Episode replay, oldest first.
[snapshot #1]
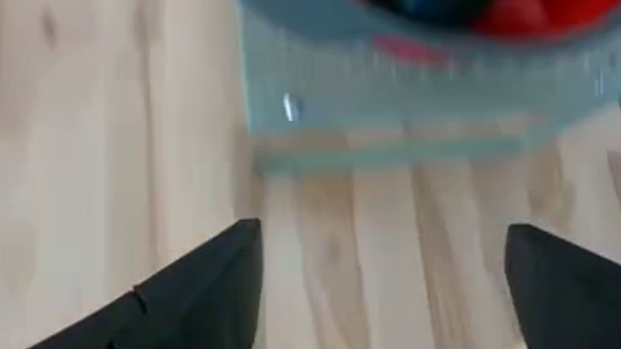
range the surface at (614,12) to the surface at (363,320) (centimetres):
25.7
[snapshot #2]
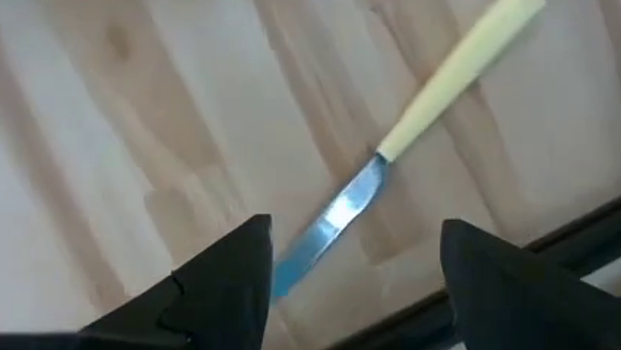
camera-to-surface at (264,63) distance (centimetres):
22.7
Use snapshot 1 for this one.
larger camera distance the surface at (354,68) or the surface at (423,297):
surface at (423,297)
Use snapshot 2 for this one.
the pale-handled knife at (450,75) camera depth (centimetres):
23.4
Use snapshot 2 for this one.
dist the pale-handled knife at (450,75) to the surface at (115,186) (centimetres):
17.3
